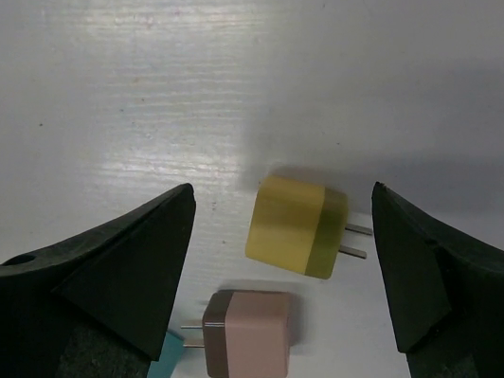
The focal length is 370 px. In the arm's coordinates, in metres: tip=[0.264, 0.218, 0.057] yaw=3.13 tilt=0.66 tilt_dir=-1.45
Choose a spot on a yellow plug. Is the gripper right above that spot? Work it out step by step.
Yellow plug: pixel (296, 225)
Going straight down, the gripper lands at: (295, 163)
Offset right in the picture ≈ 0.003 m
Offset up in the picture ≈ -0.024 m
Picture right, in the arm's axes = (cos(yaw), sin(yaw)) = (cos(3.13), sin(3.13)) = (-1.000, 0.012)
Picture up, in the arm's axes = (-sin(yaw), cos(yaw)) = (-0.012, -1.000)
Move = offset right · picture right + offset up · picture up = 0.003 · (-1.000, 0.012) + (-0.024) · (-0.012, -1.000) = (-0.003, 0.024) m
New position = tip + move = (0.264, 0.218) + (-0.003, 0.024) = (0.261, 0.242) m
Length of the move = √((-0.003)² + 0.024²) = 0.024 m
Lined up (within 0.02 m)? 0.024 ≥ 0.02, so no
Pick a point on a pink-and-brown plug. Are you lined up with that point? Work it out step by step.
Pink-and-brown plug: pixel (249, 333)
Going straight down, the gripper lands at: (295, 163)
Offset right in the picture ≈ -0.021 m
Offset up in the picture ≈ -0.085 m
Picture right, in the arm's axes = (cos(yaw), sin(yaw)) = (cos(3.13), sin(3.13)) = (-1.000, 0.012)
Picture up, in the arm's axes = (-sin(yaw), cos(yaw)) = (-0.012, -1.000)
Move = offset right · picture right + offset up · picture up = -0.021 · (-1.000, 0.012) + (-0.085) · (-0.012, -1.000) = (0.022, 0.085) m
New position = tip + move = (0.264, 0.218) + (0.022, 0.085) = (0.286, 0.303) m
Length of the move = √(0.022² + 0.085²) = 0.088 m
Lined up (within 0.02 m)? 0.088 ≥ 0.02, so no
